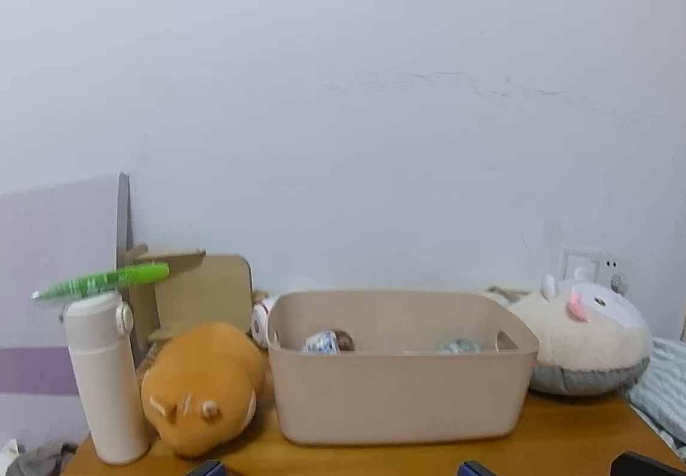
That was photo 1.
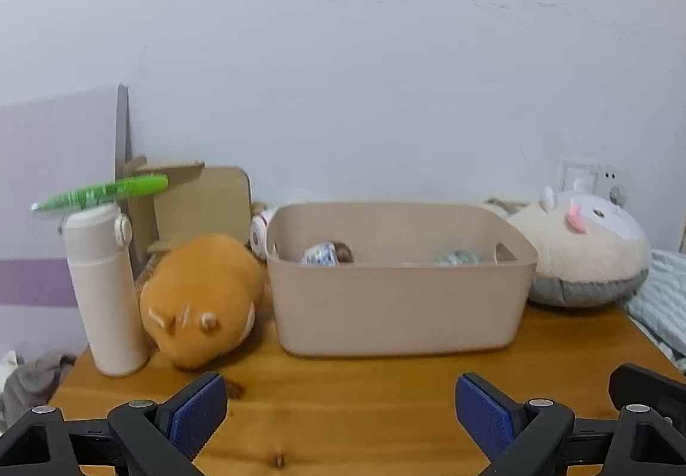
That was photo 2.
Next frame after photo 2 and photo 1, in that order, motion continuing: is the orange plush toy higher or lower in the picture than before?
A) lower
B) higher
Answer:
A
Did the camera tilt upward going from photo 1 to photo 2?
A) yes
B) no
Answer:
B
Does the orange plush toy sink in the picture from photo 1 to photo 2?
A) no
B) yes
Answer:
A
